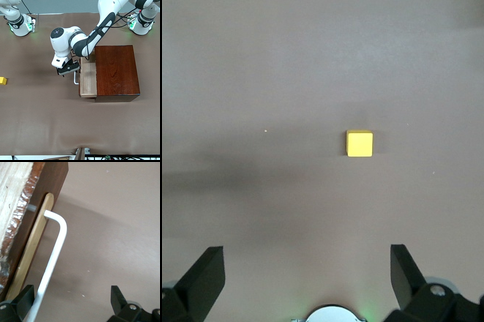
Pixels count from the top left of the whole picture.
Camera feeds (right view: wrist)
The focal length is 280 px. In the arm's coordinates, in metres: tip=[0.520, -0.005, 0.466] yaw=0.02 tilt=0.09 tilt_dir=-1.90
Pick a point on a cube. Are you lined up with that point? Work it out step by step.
Cube: pixel (359, 144)
Going straight down, the gripper lands at: (325, 130)
Gap right in the image ≈ 0.070 m
Gap up in the image ≈ -0.022 m
Image right, in the arm's axes = (cos(yaw), sin(yaw)) = (cos(0.02), sin(0.02)) = (1.000, 0.020)
Image up, in the arm's axes = (-sin(yaw), cos(yaw)) = (-0.020, 1.000)
Move = gap right × image right + gap up × image up = 0.070 × (1.000, 0.020) + (-0.022) × (-0.020, 1.000) = (0.070, -0.021) m
Target = tip + move = (0.520, -0.005) + (0.070, -0.021) = (0.590, -0.026) m
Distance to move = √(0.070² + (-0.021)²) = 0.073 m
Lined up (within 0.02 m)? 0.073 ≥ 0.02, so no
